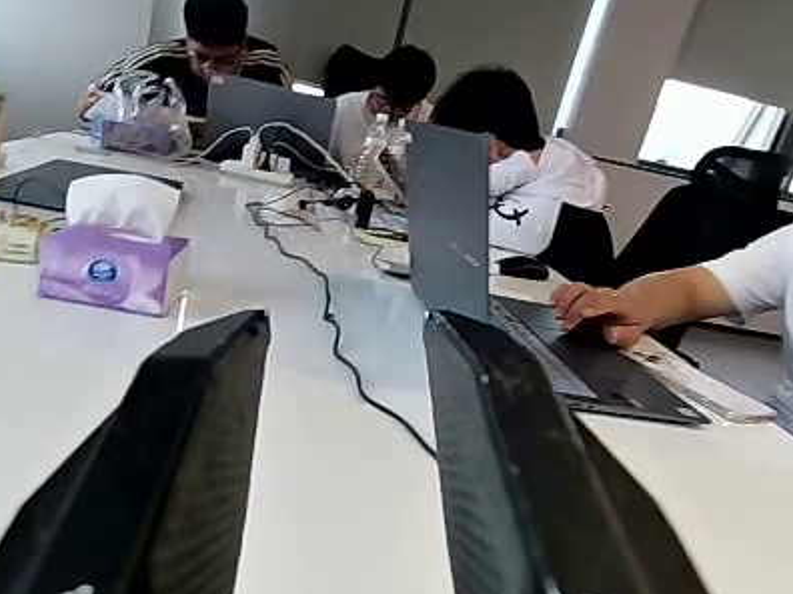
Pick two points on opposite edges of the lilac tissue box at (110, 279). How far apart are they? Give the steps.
True size ≈ 7.6 cm
Edge pixels: (107, 307), (117, 232)
Apparent size = √((117 − 107)² + (307 − 232)²) = 76 px
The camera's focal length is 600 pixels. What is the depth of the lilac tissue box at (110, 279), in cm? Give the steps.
Depth = focal length × true size ÷ apparent size = 600 × 7.6 ÷ 76 = 60.0 cm
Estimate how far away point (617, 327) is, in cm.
83.8
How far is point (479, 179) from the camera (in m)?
0.558
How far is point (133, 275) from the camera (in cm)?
60.2
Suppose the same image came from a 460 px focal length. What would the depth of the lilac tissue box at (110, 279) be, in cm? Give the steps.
Depth = focal length × true size ÷ apparent size = 460 × 7.6 ÷ 76 = 46.0 cm
